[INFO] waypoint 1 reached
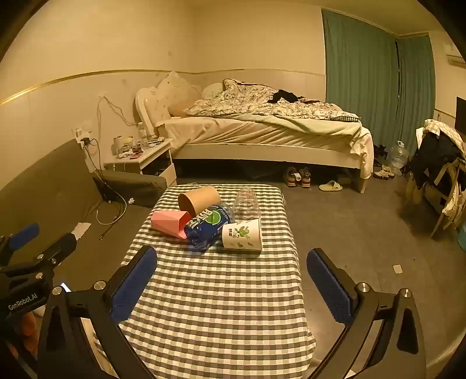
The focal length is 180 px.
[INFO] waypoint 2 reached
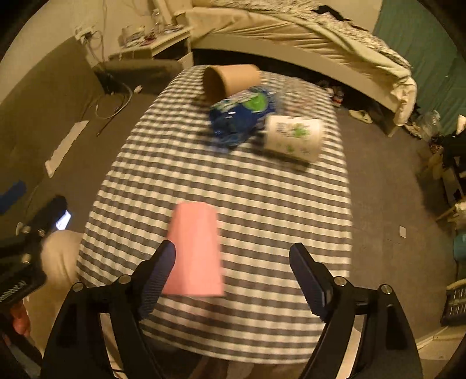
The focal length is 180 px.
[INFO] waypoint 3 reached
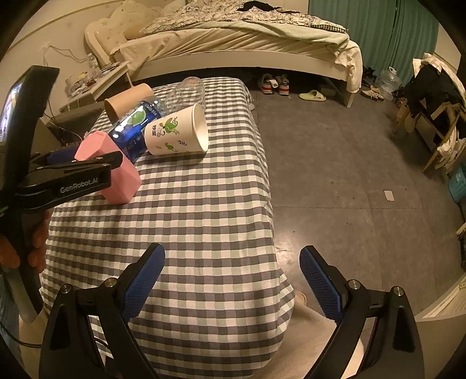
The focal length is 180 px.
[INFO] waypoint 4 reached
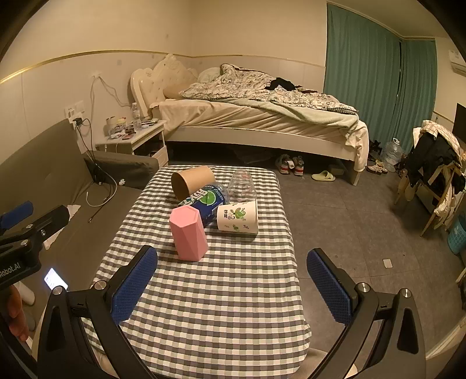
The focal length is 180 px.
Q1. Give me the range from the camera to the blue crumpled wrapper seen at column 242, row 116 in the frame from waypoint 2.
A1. 22.8 centimeters.

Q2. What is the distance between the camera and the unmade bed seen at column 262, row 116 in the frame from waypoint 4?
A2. 128.0 centimeters.

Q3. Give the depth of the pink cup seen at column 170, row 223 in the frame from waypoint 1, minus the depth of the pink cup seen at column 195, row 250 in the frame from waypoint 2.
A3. 23.0 centimeters.

